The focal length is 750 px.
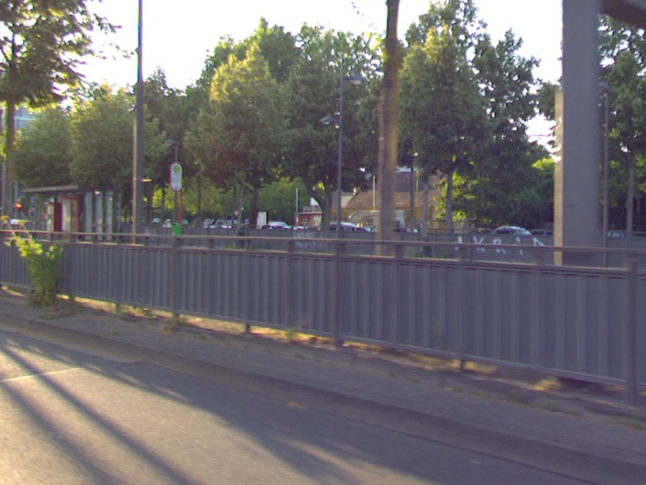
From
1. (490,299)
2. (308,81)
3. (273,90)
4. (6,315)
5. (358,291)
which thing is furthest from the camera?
(308,81)

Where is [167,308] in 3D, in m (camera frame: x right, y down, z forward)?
(-1.71, 0.72, 8.90)

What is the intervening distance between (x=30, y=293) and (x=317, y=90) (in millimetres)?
32740

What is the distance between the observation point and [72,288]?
1099 centimetres

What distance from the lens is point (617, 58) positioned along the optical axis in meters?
27.5

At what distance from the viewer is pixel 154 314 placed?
9.57 m

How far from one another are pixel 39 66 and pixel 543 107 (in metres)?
22.9

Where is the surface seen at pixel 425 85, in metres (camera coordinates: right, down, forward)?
(3.00, -4.45, 21.38)

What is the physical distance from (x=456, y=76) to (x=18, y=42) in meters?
11.7

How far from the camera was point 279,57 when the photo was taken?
174 ft

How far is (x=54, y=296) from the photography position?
11.2m

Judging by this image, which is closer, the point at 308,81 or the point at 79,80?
the point at 79,80

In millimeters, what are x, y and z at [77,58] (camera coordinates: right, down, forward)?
(-4690, -3487, 15284)

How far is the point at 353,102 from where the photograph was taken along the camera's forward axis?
44707 millimetres

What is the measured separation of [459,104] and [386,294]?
51.2ft

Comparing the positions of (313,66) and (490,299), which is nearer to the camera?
(490,299)

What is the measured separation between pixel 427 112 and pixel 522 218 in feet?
118

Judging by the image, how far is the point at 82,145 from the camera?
120 feet

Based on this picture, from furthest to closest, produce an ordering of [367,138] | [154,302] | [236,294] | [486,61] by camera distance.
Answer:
[367,138]
[486,61]
[154,302]
[236,294]

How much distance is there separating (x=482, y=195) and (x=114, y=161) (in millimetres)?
31299

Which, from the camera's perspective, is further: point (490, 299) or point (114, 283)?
point (114, 283)

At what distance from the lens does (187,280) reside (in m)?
8.64

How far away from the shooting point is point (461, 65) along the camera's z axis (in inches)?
847
